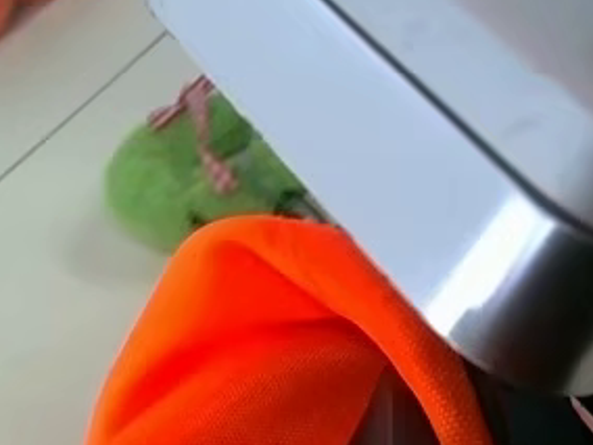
* **deeper of the spot at pixel 454,412 and the spot at pixel 236,441:** The spot at pixel 236,441
* **deeper of the spot at pixel 500,423 and the spot at pixel 295,341:** The spot at pixel 295,341
* **deeper of the spot at pixel 362,239 and the spot at pixel 310,333:** The spot at pixel 310,333
